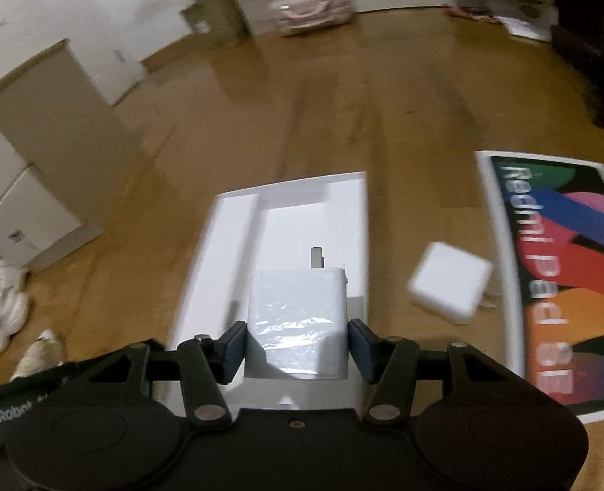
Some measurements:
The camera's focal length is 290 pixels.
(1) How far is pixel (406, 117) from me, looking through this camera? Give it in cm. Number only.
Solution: 35.6
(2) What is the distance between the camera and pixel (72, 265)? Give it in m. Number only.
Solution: 0.408
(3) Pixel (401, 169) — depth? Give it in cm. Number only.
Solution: 30.3
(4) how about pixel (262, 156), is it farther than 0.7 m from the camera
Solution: nope
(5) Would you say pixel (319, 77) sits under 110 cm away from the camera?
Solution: yep
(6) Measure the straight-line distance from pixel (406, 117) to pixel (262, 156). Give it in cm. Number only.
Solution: 21.1
